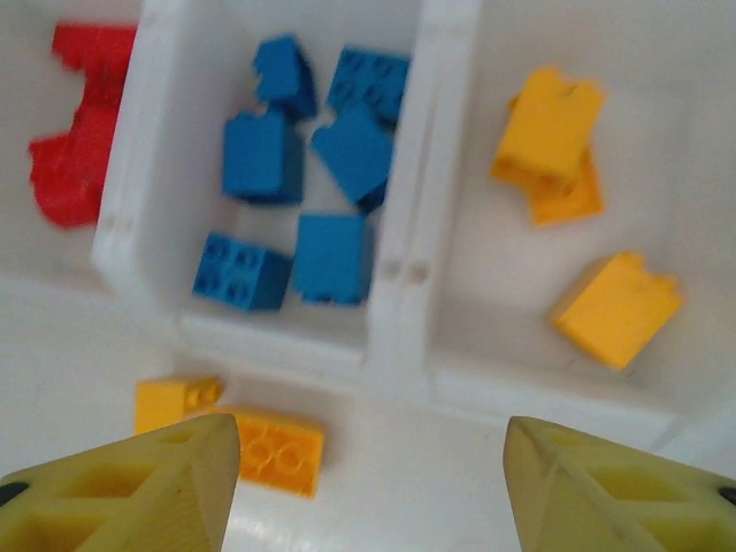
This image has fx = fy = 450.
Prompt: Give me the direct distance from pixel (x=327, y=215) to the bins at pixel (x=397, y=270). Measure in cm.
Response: approximately 6.7cm

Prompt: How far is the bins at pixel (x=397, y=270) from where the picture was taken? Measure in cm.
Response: approximately 15.8cm

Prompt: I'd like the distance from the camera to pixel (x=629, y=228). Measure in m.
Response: approximately 0.214m

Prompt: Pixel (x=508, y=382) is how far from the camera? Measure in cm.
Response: approximately 18.0cm

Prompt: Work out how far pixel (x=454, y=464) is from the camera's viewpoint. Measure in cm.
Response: approximately 22.5cm

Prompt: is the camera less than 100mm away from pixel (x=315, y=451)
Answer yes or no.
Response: no

